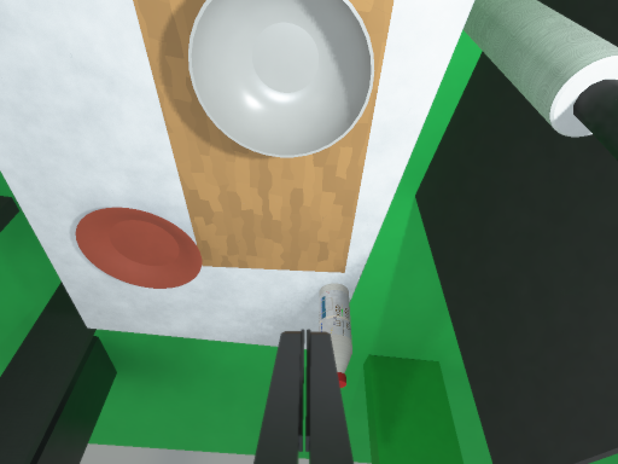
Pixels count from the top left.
Seen from the camera, which is farther off, the bottle near [337, 324] or the bowl near [281, 71]?
bottle

Of the plate near [139, 248] and the spot at [3, 395], which is a longer way from the camera?
spot at [3, 395]

Find the distance between the spot at [9, 413] and the camera. I need it in inches. Roughly is fine. Number only.
51

